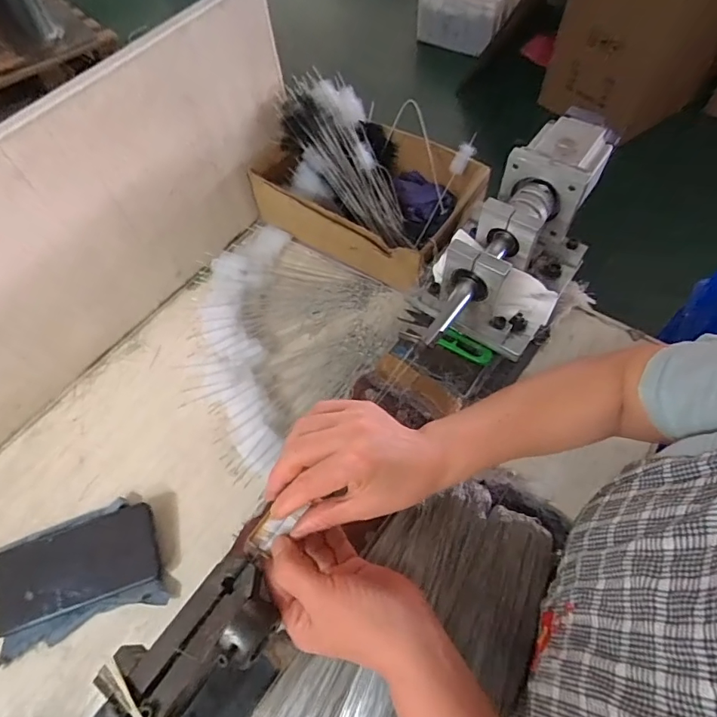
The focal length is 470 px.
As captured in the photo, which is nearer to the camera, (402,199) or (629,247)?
(402,199)

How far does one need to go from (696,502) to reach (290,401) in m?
0.41

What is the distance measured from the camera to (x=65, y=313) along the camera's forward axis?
1.784ft

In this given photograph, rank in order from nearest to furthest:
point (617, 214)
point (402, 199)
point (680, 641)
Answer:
point (680, 641) → point (402, 199) → point (617, 214)

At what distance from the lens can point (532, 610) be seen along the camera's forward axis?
428mm

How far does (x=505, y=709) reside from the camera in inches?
14.92

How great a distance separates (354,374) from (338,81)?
1.369 feet

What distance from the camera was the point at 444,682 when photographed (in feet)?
0.95

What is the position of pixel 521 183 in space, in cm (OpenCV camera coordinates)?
(17.8, -19.1, 51.2)

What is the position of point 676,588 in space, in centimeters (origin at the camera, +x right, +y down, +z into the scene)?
(16.2, 11.7, 23.8)

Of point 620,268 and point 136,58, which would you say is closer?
point 136,58

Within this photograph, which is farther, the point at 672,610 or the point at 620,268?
the point at 620,268

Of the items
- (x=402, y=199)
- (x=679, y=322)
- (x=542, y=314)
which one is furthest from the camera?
(x=679, y=322)

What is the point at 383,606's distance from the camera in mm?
300

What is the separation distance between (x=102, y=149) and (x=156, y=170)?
67mm

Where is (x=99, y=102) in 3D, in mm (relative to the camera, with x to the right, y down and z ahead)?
(-255, -252, 460)

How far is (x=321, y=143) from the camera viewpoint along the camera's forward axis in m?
0.65

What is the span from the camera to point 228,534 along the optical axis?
0.50 m

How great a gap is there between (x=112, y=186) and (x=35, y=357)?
0.21 metres

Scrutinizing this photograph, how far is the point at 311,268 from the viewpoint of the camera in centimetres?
67.9

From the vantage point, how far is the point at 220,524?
505mm

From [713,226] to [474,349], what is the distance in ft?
5.86

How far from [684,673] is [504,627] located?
0.742 ft
